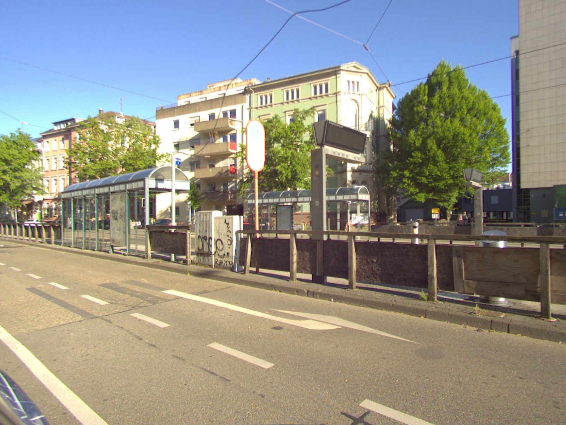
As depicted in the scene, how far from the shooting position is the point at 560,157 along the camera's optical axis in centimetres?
3127

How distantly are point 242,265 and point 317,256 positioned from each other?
2.31 meters

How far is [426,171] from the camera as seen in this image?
93.0 feet

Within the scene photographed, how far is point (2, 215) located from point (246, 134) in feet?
261

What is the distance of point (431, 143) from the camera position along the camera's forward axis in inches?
1105

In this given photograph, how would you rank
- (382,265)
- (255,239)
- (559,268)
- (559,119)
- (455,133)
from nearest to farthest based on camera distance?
(559,268) → (382,265) → (255,239) → (455,133) → (559,119)

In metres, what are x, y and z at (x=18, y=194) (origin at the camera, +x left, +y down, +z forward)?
(41.40, -2.68, 55.89)

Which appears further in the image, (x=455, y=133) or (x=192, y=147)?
(x=192, y=147)

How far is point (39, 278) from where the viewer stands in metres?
8.85

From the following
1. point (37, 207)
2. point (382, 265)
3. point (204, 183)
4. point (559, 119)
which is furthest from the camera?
point (37, 207)

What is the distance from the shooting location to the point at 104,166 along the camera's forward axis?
40002 millimetres

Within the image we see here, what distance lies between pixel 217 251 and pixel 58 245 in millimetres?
13743

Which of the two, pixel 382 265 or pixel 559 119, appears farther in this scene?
pixel 559 119

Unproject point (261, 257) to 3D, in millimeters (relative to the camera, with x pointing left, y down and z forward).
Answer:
(477, 990, 7972)

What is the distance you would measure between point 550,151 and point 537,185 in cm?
310

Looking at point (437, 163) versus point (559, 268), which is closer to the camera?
point (559, 268)

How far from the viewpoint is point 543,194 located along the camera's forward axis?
32421mm

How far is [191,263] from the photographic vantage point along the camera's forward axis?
9973 mm

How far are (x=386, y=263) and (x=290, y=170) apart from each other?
2471 cm

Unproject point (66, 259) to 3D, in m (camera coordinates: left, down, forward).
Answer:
(7.82, 1.66, 12.91)

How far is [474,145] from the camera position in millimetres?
27833

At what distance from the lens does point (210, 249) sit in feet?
30.0

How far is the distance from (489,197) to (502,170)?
123ft
